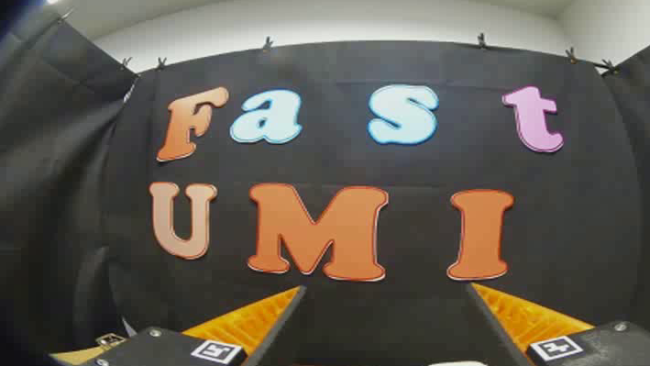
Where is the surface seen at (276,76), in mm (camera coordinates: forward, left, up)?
(849, 158, 362)

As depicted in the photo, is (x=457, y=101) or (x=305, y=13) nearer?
(x=457, y=101)

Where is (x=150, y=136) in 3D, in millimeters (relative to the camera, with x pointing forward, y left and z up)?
(930, 630, 185)

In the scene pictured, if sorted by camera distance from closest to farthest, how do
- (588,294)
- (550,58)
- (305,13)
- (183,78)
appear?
(588,294) → (550,58) → (183,78) → (305,13)

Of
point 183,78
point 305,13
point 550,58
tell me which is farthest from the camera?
point 305,13

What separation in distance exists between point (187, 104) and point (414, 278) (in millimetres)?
914

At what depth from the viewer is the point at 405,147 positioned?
728mm

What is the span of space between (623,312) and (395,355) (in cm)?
75.3

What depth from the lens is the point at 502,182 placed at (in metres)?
0.66

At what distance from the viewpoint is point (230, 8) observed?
1.62 meters

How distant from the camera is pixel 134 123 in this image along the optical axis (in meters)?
0.96

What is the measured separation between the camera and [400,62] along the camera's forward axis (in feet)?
2.57

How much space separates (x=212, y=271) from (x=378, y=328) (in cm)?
48.2

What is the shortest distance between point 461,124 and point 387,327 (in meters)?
0.63

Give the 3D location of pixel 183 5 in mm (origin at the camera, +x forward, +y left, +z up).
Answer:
(1619, 1115, 1431)

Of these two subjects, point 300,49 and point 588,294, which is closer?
point 588,294

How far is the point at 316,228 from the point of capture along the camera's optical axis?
72.9 centimetres

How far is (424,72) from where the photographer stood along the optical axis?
0.76 metres

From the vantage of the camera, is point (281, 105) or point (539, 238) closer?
point (539, 238)

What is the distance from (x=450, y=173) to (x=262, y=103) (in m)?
0.56

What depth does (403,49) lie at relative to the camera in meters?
0.79

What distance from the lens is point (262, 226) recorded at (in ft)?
2.49

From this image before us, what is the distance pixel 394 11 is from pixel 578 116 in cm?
128.2
